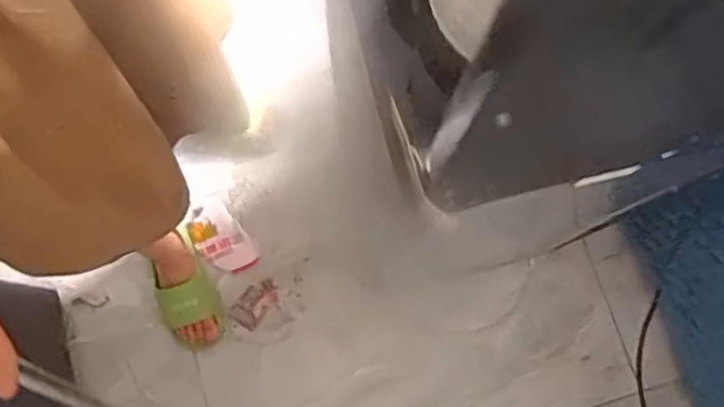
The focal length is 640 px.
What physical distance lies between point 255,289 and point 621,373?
756 millimetres

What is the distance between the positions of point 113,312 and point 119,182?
2.142 feet

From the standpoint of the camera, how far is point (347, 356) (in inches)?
50.81

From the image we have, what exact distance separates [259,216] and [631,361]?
2.660 ft

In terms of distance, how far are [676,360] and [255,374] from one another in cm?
83.1

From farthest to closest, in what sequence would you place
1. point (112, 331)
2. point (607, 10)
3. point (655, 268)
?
1. point (112, 331)
2. point (655, 268)
3. point (607, 10)

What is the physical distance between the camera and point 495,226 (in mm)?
1328

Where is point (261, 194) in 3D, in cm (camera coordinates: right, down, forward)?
(-21.3, -2.0, 136.2)

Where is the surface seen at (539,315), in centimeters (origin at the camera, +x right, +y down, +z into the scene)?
(36.0, 22.6, 129.8)

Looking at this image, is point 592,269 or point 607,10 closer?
point 607,10

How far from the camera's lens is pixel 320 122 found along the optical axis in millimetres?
1361

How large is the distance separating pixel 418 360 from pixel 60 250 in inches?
28.03

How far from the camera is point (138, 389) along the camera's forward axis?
4.300 ft

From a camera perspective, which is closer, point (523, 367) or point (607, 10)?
point (607, 10)

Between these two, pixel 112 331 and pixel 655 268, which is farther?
pixel 112 331

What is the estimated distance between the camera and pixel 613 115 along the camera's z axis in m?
0.488

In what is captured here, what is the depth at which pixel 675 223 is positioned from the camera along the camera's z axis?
1084 mm

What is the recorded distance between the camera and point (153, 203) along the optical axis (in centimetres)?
86.1

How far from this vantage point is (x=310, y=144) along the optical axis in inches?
53.62

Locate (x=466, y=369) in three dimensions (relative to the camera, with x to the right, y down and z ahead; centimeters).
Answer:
(20.8, 33.0, 127.6)

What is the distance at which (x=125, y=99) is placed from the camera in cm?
68.1

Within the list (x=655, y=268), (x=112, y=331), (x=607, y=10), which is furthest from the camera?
(x=112, y=331)

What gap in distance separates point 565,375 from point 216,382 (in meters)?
0.702
